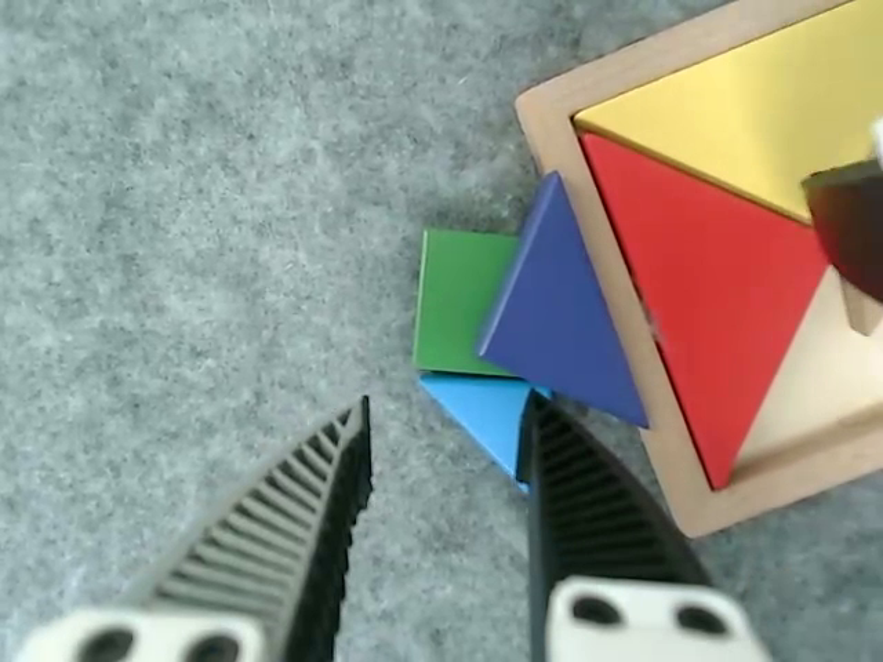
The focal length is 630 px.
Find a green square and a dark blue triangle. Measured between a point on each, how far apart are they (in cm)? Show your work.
Green square: pixel (464, 268), depth ≈ 15.3 cm
Dark blue triangle: pixel (549, 331), depth ≈ 14.6 cm
Gap across the image ≈ 2.5 cm
Depth gap = 15.3 - 14.6 = 0.7 cm
Total distance = √(gap across the image² + depth gap²) = √(2.5² + 0.7²) = 2.6 cm
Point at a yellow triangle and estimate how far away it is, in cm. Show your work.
Location: (780, 109)
Opposite edges: (726, 53), (791, 216)
Apparent span = √((791 - 726)² + (216 - 53)²) = 175 px
Real span ≈ 4.1 cm
Distance = focal length · real span / apparent span = 630 · 4.1 / 175 = 14.8 cm
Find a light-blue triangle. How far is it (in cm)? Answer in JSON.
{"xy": [486, 406], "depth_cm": 15.5}
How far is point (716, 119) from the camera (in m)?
0.15
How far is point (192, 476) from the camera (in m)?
0.17
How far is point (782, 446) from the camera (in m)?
0.15
